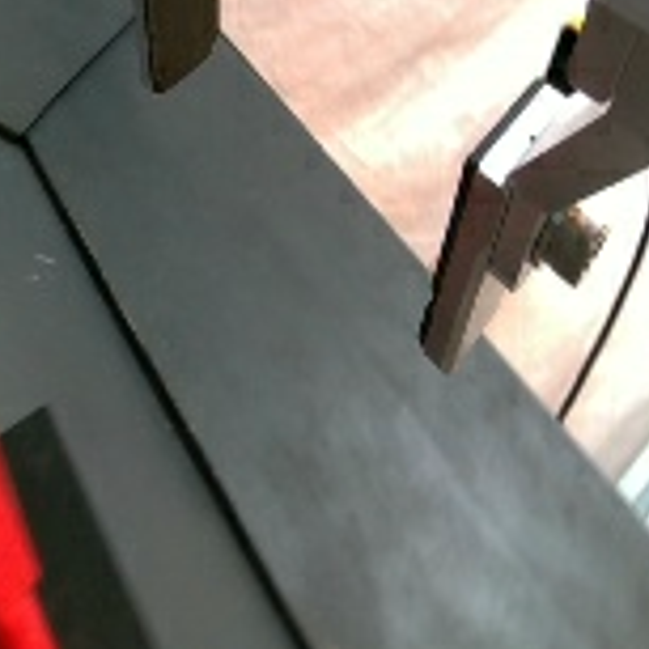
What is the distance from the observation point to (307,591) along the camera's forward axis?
1.123 ft

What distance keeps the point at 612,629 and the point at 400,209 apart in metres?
0.306

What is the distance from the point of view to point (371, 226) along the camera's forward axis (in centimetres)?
48.7

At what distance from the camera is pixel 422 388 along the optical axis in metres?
0.420

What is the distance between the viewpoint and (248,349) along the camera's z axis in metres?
0.413

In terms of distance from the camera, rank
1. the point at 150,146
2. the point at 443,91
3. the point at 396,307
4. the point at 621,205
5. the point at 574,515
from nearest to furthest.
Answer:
the point at 574,515 → the point at 396,307 → the point at 150,146 → the point at 621,205 → the point at 443,91

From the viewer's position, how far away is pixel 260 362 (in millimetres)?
409

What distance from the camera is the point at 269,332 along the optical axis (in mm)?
422

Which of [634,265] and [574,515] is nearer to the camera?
[574,515]

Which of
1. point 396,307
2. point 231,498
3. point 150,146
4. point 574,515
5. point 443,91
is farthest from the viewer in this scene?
point 443,91

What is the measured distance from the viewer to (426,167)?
1.912 feet

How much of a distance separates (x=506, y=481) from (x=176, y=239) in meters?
0.241

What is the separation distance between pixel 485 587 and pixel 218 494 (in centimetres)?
14.7

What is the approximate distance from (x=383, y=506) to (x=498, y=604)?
69mm

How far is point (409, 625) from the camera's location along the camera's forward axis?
342 millimetres

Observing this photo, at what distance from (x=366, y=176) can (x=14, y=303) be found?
335mm

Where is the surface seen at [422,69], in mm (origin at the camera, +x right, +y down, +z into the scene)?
(84, -167, 586)

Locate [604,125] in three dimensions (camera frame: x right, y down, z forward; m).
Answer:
(0.036, -0.020, 0.090)

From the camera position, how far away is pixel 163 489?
330 mm

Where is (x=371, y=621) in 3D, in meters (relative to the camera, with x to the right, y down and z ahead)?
(0.023, 0.112, 0.340)

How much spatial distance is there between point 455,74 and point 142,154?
27.4 cm

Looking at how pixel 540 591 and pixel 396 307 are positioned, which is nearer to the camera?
pixel 540 591

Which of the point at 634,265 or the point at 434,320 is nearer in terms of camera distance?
the point at 434,320
